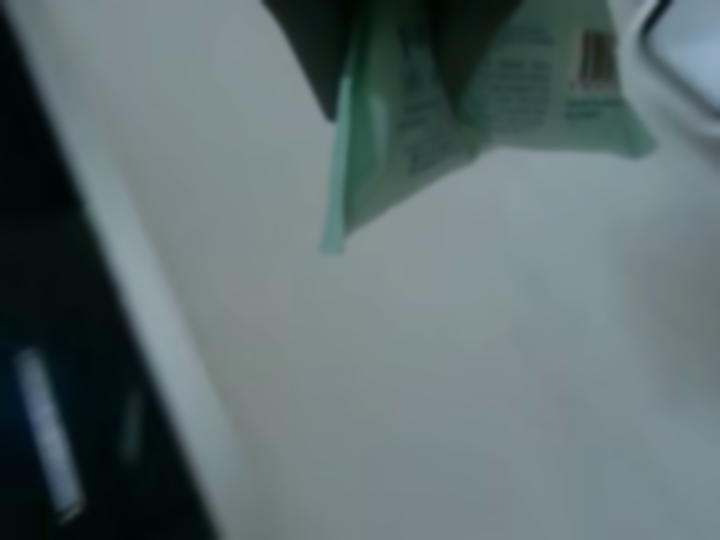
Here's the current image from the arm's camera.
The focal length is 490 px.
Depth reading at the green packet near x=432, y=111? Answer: 0.083 metres
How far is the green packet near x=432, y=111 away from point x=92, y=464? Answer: 0.262 metres
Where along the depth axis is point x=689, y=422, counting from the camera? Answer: 0.228 metres
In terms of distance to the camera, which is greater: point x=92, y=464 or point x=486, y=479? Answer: point x=92, y=464
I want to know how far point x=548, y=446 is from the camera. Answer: 0.222 metres
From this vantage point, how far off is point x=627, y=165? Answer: 0.281 metres
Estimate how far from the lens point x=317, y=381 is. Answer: 0.228 metres
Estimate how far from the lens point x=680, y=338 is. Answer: 0.243 metres
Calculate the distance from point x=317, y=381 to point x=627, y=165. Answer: 0.220 metres
